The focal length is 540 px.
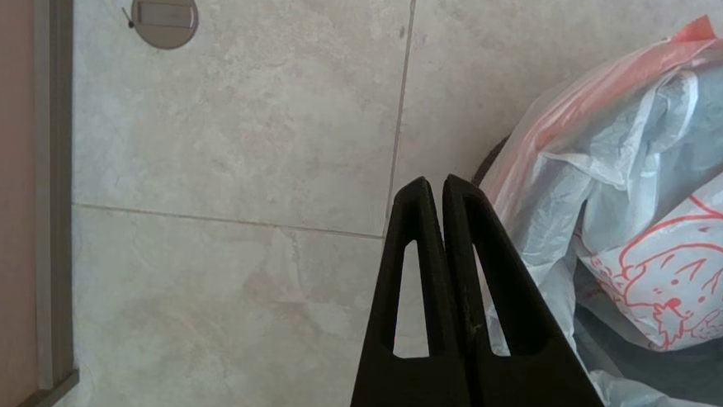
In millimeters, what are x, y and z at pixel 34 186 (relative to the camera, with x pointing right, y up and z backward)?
(-286, 14, -487)

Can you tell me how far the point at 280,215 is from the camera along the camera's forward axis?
1.755 feet

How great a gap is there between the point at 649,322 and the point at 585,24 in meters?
0.312

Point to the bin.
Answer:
[489,161]

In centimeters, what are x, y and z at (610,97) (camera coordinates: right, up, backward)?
(11.7, 5.0, -24.8)

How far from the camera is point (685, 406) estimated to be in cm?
28.5

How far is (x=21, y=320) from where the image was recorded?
48.9 cm

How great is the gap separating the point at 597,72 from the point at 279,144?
12.75 inches

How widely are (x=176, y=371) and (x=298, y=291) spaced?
0.154 meters

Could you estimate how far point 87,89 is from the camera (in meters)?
0.517

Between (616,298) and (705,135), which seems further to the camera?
(616,298)

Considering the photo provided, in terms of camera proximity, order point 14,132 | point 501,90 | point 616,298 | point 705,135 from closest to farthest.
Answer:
1. point 705,135
2. point 616,298
3. point 14,132
4. point 501,90

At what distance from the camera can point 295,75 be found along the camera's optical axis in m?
0.514

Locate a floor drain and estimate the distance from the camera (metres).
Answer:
(164,15), 0.506 metres

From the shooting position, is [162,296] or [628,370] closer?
[628,370]

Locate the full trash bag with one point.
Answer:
[692,244]

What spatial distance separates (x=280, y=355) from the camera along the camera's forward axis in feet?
1.834

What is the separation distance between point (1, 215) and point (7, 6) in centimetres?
16.1

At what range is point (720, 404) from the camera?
29.6cm

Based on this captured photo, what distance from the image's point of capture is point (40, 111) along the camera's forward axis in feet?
1.572
